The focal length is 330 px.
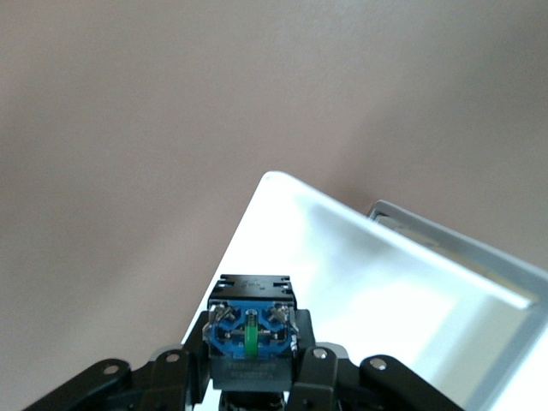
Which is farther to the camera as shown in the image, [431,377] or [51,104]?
[51,104]

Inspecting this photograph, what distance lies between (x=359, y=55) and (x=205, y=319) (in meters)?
0.365

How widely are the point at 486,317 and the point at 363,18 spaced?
1.139 feet

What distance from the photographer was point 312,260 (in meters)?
0.305

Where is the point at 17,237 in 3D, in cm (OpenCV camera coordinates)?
(-34.6, 4.1, 43.9)

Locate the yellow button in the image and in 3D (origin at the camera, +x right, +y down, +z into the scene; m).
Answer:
[249,332], at (-0.010, 0.046, 0.122)

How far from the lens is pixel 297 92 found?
1.327 feet

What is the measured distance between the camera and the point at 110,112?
0.408 metres

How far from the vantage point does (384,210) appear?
1.356 feet

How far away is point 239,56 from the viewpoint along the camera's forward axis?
0.397 metres

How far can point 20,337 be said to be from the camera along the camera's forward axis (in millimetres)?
467

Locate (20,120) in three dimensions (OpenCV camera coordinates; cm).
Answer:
(-31.9, -10.8, 41.0)

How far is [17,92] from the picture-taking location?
1.324ft

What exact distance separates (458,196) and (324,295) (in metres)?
0.244

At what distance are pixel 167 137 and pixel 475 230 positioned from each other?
0.419 m

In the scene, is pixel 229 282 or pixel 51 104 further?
pixel 51 104

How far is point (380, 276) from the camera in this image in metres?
0.301

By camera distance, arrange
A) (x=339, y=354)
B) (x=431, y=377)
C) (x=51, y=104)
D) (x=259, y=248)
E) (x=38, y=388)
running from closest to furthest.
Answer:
1. (x=339, y=354)
2. (x=259, y=248)
3. (x=431, y=377)
4. (x=51, y=104)
5. (x=38, y=388)
